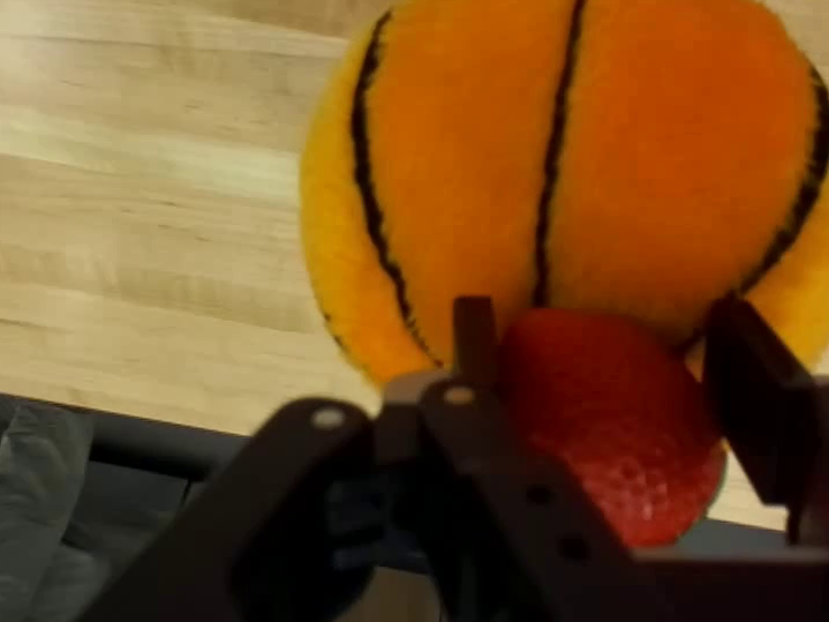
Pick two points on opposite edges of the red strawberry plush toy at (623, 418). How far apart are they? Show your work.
Actual span ≈ 4.6 cm
Endpoints: (522, 315), (708, 505)
Span in pixels = √((708 − 522)² + (505 − 315)²) = 266 px
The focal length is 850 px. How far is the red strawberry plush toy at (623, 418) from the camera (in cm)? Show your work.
Depth = focal length × actual span ÷ span in pixels = 850 × 4.6 ÷ 266 = 14.7 cm
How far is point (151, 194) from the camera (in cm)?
34.6
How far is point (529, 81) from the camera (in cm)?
17.1
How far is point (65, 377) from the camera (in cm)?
44.7
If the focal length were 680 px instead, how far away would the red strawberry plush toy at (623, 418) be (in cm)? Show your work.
Depth = focal length × actual span ÷ span in pixels = 680 × 4.6 ÷ 266 = 11.8 cm
